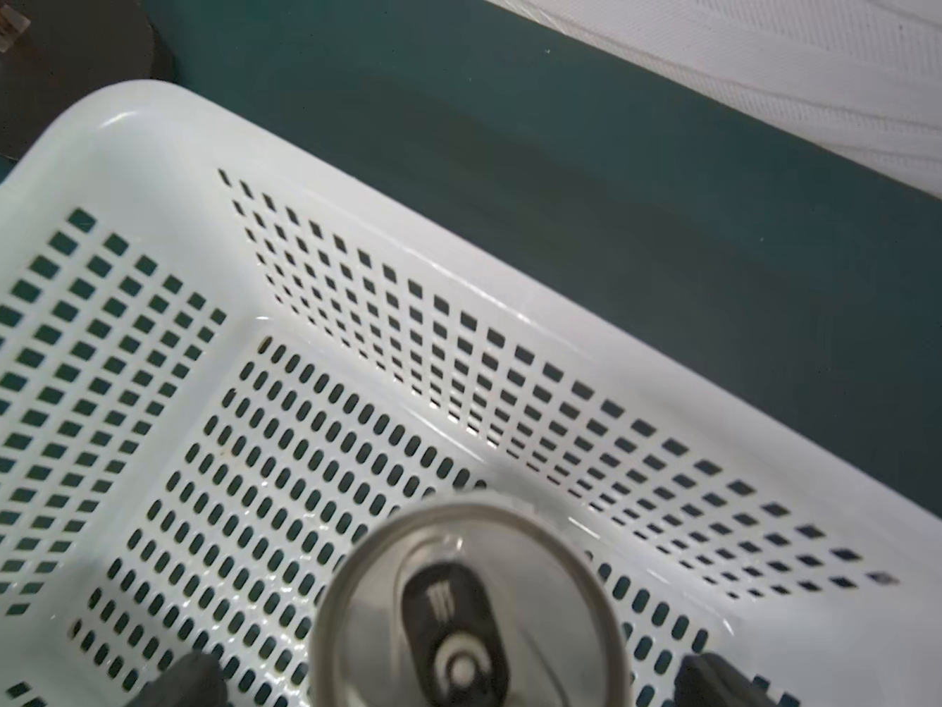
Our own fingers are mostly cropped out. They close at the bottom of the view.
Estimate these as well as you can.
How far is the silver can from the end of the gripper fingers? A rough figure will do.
2 cm
